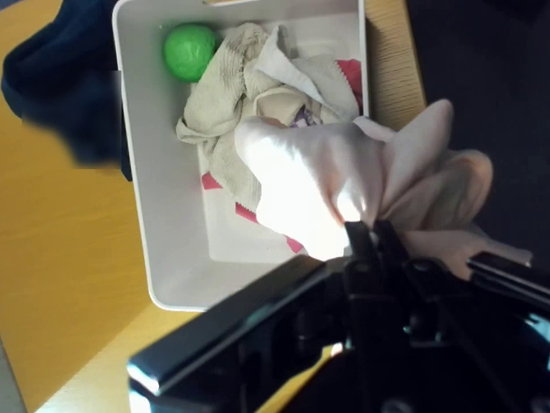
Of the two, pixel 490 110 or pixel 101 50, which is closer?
pixel 101 50

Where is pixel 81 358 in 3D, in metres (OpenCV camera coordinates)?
(-0.376, 0.296, 0.844)

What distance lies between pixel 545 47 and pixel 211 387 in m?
1.40

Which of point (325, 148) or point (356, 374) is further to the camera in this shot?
point (325, 148)

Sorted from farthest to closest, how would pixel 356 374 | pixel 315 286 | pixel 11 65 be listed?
pixel 11 65 > pixel 315 286 > pixel 356 374

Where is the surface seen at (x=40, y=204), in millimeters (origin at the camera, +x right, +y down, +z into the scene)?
(-431, -4, 804)

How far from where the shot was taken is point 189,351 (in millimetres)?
92

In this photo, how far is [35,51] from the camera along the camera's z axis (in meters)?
0.55

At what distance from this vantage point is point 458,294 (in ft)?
0.34

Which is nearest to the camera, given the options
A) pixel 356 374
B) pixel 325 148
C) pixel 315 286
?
pixel 356 374

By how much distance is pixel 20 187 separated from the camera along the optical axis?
0.81 meters

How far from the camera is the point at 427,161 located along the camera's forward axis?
0.19 meters

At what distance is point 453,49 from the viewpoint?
1.22m

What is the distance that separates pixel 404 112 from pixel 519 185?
866 millimetres

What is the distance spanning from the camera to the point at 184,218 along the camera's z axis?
0.63 m

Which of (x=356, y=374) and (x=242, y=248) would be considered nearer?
(x=356, y=374)

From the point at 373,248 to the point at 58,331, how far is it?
873 millimetres

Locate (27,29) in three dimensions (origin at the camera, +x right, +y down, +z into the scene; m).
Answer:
(-0.420, -0.302, 0.745)

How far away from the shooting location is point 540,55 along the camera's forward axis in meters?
1.16

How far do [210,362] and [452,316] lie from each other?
55mm

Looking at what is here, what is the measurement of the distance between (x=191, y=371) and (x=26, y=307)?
3.028 feet

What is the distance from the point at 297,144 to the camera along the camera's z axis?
0.651ft

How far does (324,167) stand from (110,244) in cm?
66.9
